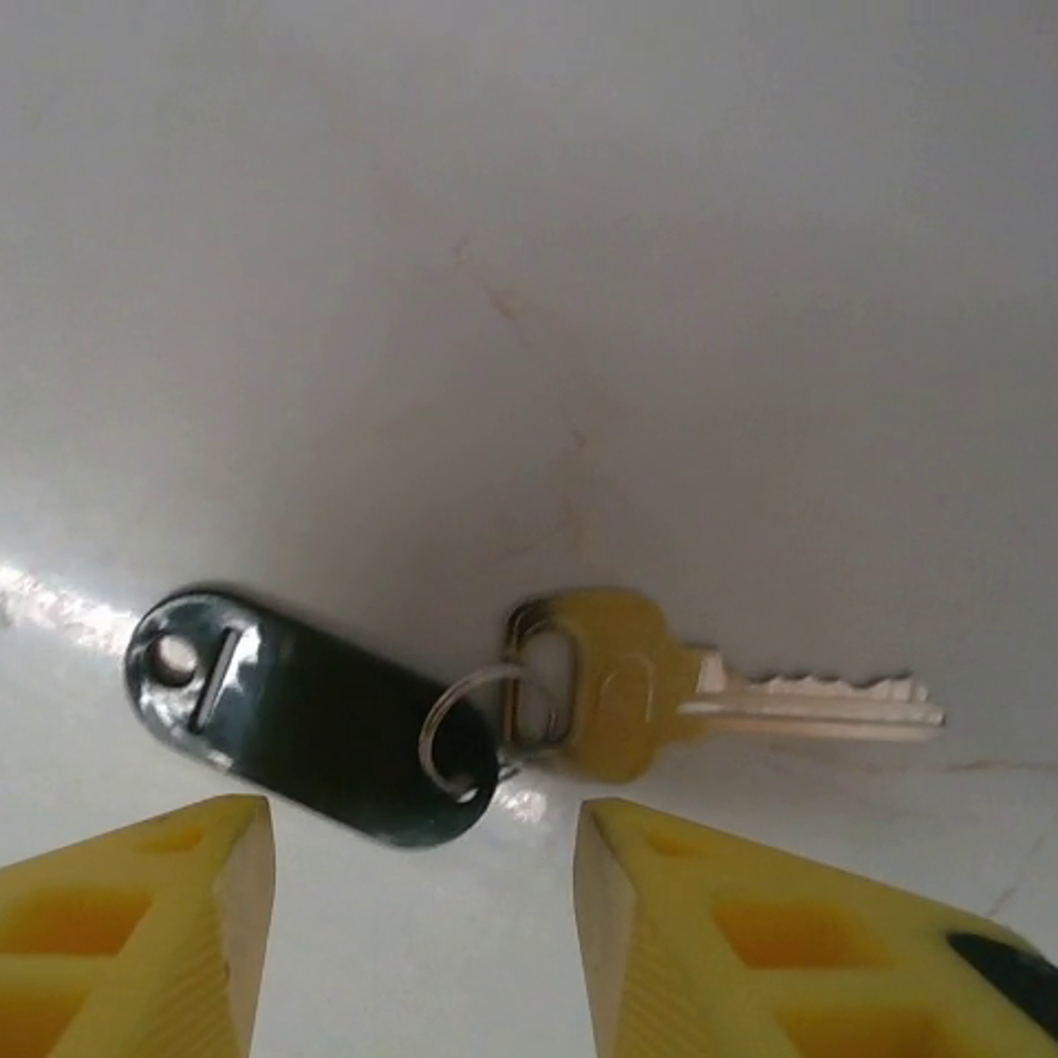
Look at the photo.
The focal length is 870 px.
(1) What is the maximum extent of the black tag @ [272, 699]?
A: 10 cm
B: 5 cm
Solution: B: 5 cm
